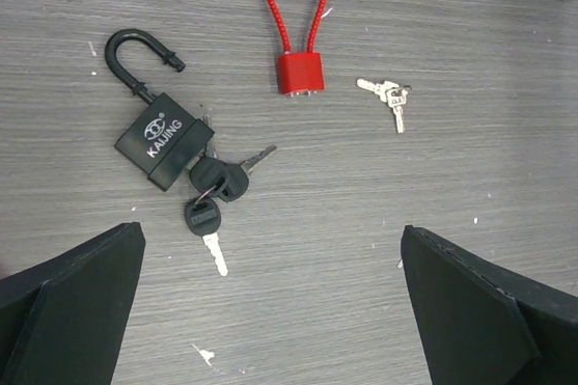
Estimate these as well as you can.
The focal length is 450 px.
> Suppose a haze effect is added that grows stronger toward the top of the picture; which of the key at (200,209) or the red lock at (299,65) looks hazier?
the red lock
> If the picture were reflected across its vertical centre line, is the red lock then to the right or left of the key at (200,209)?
left
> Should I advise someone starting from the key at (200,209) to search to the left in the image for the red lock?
no
